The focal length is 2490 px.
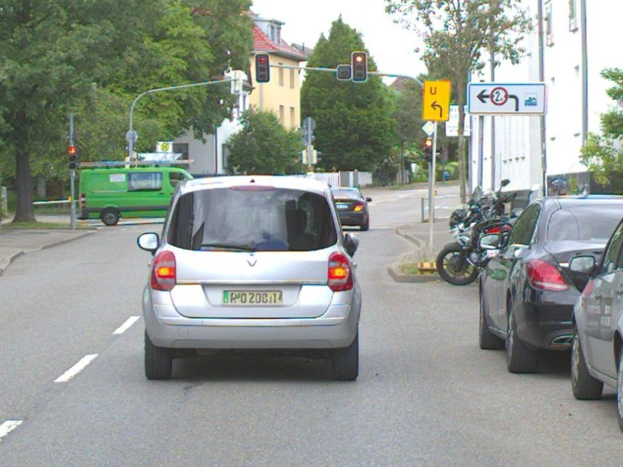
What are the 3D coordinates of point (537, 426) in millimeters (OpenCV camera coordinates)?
(1423, 1209, 15679)

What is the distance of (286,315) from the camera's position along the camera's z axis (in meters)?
18.2

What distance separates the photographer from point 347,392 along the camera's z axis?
716 inches

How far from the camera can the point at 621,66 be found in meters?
50.4

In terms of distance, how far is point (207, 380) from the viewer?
19.3m

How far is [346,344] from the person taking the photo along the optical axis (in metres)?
18.3

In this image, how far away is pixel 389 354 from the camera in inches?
881

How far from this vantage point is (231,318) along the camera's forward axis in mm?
18173

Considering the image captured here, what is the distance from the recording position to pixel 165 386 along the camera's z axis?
1873 cm

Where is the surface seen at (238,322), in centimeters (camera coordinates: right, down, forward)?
(-54, 64, 1816)

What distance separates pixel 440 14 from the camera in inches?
1610
